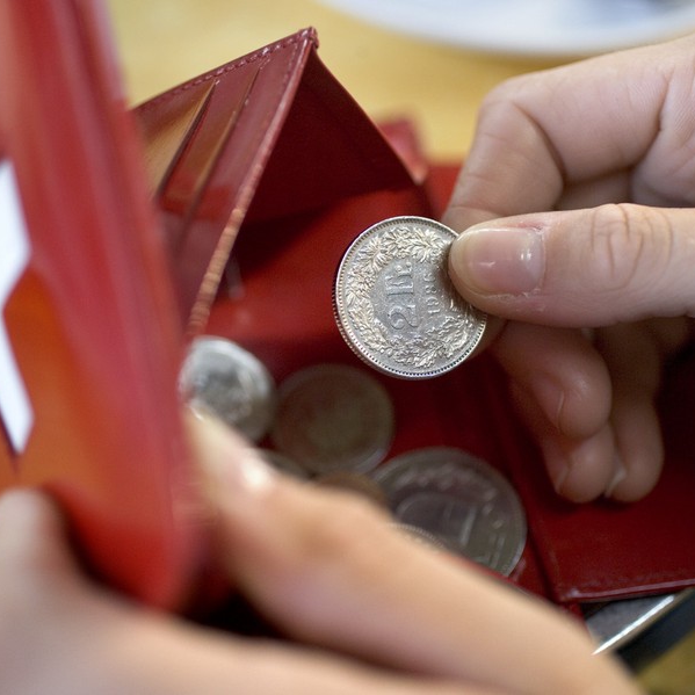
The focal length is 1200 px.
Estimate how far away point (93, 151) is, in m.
0.144
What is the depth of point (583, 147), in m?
0.239
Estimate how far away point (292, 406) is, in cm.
24.6
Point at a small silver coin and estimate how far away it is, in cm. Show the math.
Location: (405, 301)
Edge pixels: (376, 224), (433, 376)
Span in the image = √((433 - 376)² + (376 - 224)²) = 162 px
Physical span ≈ 2.8 cm
Distance = focal length · physical span / span in the image = 1200 · 2.8 / 162 = 20.7 cm
